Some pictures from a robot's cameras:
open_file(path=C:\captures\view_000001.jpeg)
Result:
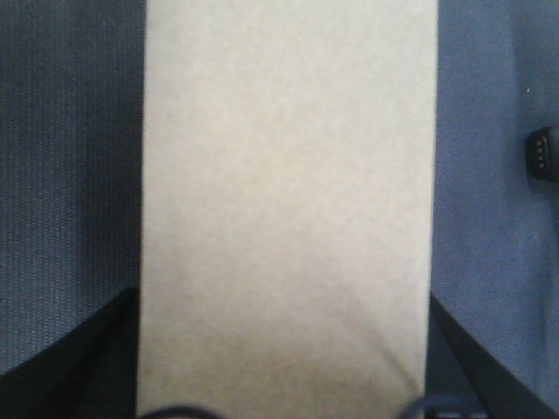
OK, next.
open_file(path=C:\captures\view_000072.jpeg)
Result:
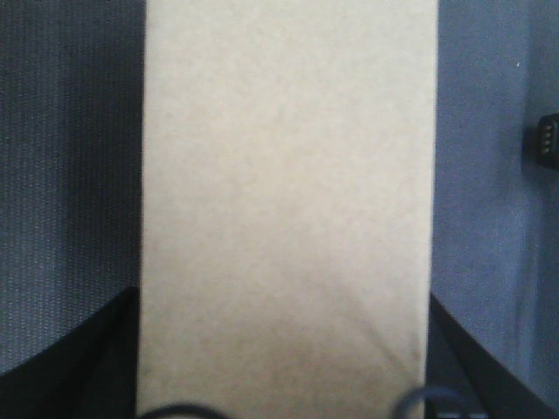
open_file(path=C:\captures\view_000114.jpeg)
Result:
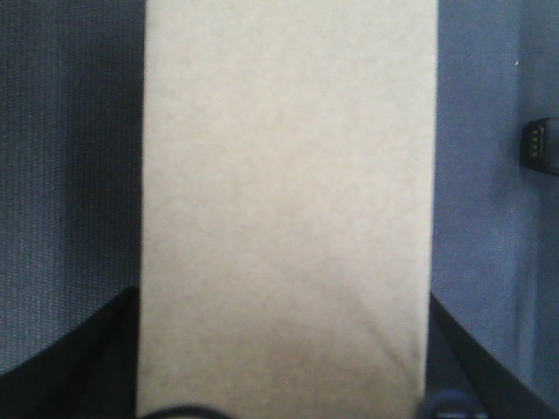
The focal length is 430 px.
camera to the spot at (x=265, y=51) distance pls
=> About 77 mm.
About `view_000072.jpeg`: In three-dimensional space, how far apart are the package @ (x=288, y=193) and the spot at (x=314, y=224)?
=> Roughly 7 mm in a straight line.
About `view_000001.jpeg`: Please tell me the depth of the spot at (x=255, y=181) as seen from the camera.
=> Close to 77 mm.
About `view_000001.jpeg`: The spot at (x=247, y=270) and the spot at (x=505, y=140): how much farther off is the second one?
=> The gap is 211 mm.
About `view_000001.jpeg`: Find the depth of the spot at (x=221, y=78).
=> Its depth is about 78 mm.
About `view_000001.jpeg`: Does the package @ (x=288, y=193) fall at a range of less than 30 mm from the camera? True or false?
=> False
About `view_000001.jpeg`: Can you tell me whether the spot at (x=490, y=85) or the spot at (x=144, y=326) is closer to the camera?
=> The spot at (x=144, y=326), by the look of it.
